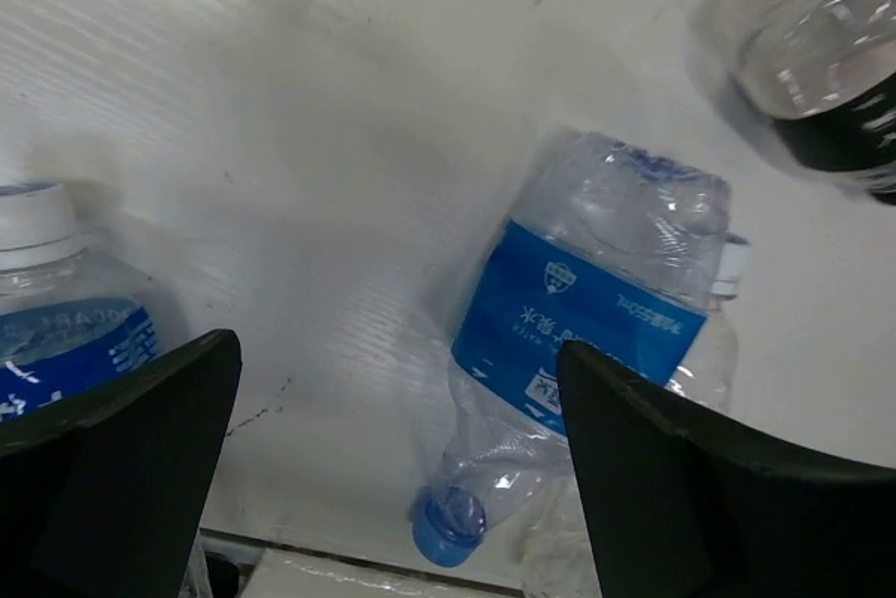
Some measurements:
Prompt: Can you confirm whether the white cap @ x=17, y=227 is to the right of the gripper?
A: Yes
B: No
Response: B

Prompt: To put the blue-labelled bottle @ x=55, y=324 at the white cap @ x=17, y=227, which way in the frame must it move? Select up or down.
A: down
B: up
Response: B

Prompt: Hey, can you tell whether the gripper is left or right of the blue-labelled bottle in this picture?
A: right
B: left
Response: A

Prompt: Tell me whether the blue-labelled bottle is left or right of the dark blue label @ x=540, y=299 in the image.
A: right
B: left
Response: B

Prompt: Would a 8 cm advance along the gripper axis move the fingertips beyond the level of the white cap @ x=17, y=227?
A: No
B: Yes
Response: B

